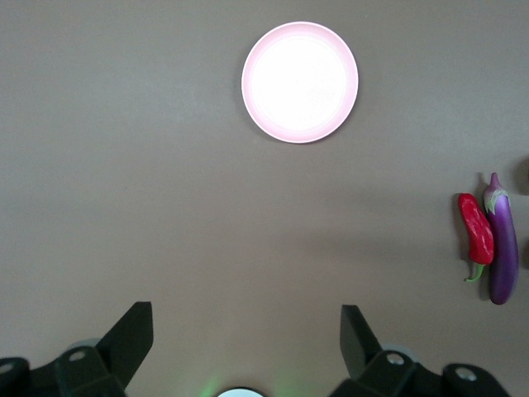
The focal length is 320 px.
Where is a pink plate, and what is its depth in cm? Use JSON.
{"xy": [300, 74], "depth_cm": 55.9}
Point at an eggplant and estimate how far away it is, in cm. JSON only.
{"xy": [502, 280], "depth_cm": 58.1}
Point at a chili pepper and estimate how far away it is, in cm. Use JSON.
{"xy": [476, 223], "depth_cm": 57.0}
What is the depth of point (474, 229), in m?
0.57
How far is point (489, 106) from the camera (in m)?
0.56
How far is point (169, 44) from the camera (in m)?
0.57
